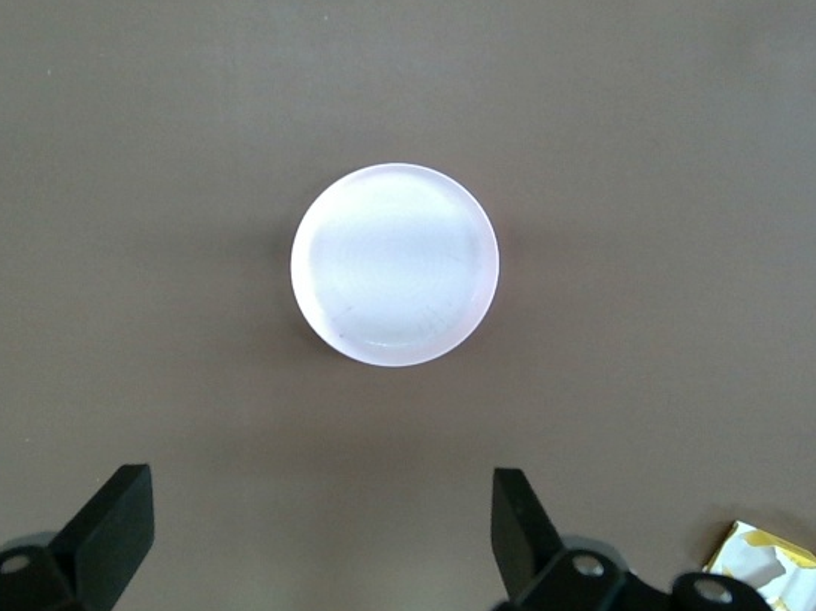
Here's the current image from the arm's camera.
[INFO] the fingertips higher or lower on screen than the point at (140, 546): higher
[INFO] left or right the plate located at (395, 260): right
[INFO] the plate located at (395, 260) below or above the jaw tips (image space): above
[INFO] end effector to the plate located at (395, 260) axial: 0.371 meters
